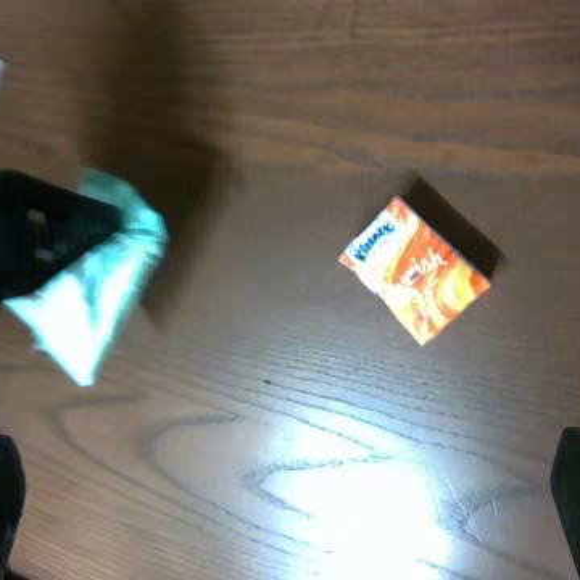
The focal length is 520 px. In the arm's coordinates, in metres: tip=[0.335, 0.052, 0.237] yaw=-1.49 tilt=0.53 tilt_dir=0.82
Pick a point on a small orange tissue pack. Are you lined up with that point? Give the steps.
Small orange tissue pack: pixel (403, 260)
Where the gripper would land: (420, 333)
Offset right in the picture: about -0.011 m
Offset up in the picture: about 0.042 m
Picture right, in the arm's axes = (cos(yaw), sin(yaw)) = (cos(-1.49), sin(-1.49)) = (0.081, -0.997)
Picture up, in the arm's axes = (-sin(yaw), cos(yaw)) = (0.997, 0.081)
Move = offset right * picture right + offset up * picture up = -0.011 * (0.081, -0.997) + 0.042 * (0.997, 0.081) = (0.041, 0.014) m
New position = tip + move = (0.335, 0.052) + (0.041, 0.014) = (0.376, 0.066) m
Length of the move = sqrt(0.041^2 + 0.014^2) = 0.043 m
Lined up (within 0.02 m)? 0.043 >= 0.02, so no
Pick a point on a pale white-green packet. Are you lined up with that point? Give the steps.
Pale white-green packet: pixel (74, 313)
Where the gripper would land: (420, 333)
Offset right in the picture: about -0.226 m
Offset up in the picture: about 0.004 m
Picture right, in the arm's axes = (cos(yaw), sin(yaw)) = (cos(-1.49), sin(-1.49)) = (0.081, -0.997)
Picture up, in the arm's axes = (-sin(yaw), cos(yaw)) = (0.997, 0.081)
Move = offset right * picture right + offset up * picture up = -0.226 * (0.081, -0.997) + 0.004 * (0.997, 0.081) = (-0.014, 0.226) m
New position = tip + move = (0.335, 0.052) + (-0.014, 0.226) = (0.321, 0.278) m
Length of the move = sqrt((-0.014)^2 + 0.226^2) = 0.226 m
Lined up (within 0.02 m)? 0.226 >= 0.02, so no
